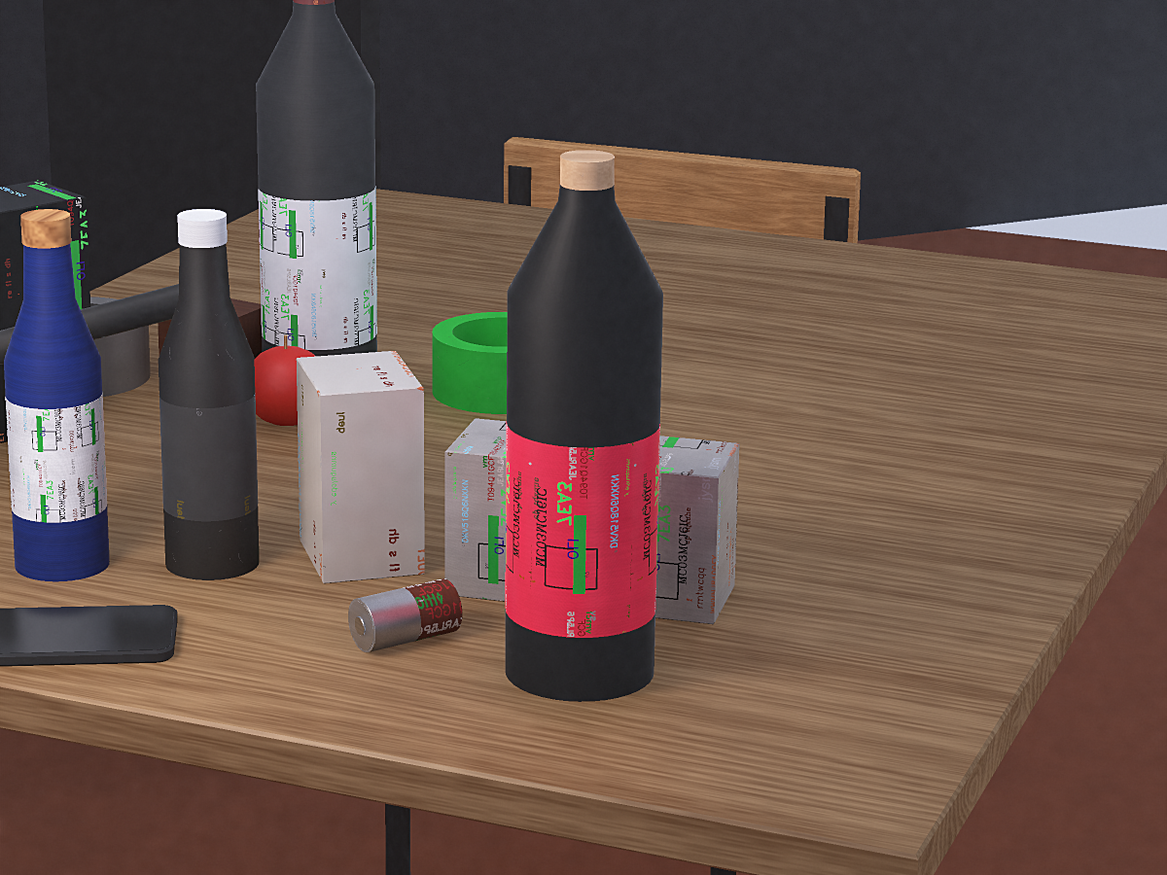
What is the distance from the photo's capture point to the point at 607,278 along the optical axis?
5.171 feet

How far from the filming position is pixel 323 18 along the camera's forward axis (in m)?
2.094

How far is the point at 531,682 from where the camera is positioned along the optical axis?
1654mm

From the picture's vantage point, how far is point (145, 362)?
2.190 meters

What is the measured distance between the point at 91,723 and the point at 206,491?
20.5cm

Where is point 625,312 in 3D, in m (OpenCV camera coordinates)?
(0.023, -0.069, 1.577)

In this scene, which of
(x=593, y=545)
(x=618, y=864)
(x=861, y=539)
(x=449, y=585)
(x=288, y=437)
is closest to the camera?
(x=593, y=545)

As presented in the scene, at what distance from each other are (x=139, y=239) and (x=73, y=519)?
1847 millimetres

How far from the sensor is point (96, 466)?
5.911 feet

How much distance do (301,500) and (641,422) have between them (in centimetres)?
33.8

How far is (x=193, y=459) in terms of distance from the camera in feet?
5.868

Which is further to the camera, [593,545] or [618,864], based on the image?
[618,864]

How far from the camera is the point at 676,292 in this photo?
8.042ft

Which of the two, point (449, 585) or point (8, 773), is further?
point (8, 773)

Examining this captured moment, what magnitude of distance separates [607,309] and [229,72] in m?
1.998

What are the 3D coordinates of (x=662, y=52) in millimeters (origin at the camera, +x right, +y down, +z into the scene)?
(162, -786, 5834)

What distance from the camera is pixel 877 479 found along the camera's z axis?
6.596 ft
